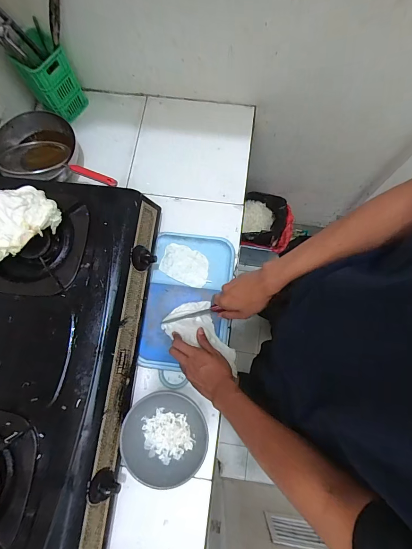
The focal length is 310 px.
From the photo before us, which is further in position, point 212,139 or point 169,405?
point 212,139

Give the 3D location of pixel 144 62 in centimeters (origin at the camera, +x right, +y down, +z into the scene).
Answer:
(-14.7, -50.6, 73.4)

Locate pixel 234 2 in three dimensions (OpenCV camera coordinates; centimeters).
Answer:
(5.5, -52.0, 58.3)

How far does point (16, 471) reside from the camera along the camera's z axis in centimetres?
52.2

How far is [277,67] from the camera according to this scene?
0.725 meters

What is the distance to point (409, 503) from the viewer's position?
0.735ft

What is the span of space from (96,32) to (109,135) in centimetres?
21.4

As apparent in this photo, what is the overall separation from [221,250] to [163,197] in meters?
0.201

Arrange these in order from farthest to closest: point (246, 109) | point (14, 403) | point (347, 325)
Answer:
point (246, 109) → point (14, 403) → point (347, 325)

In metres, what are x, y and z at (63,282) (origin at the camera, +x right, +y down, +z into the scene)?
(-0.269, 0.014, 0.592)

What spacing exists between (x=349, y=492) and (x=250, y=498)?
1162 mm

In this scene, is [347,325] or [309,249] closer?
[347,325]

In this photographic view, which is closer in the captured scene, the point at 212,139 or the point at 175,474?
the point at 175,474

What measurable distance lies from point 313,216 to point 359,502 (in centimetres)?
122.8

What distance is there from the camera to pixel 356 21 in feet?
2.037

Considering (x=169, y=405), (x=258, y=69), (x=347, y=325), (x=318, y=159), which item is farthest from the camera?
(x=318, y=159)

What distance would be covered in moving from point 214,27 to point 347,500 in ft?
2.667

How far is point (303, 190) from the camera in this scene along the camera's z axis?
1.216 meters

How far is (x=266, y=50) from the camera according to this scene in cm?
68.1

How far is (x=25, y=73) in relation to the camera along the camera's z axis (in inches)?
26.62

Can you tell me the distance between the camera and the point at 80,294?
59.4cm

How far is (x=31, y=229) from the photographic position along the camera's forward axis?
21.39 inches

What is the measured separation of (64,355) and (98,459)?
191 millimetres
